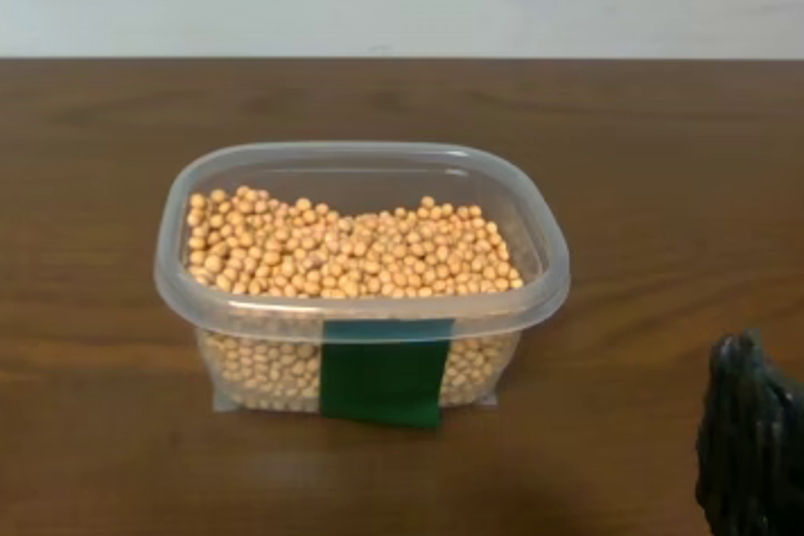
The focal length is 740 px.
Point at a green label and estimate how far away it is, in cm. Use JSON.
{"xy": [380, 376], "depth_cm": 27.2}
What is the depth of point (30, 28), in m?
0.592
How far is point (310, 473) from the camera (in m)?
0.278
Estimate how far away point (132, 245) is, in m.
0.395
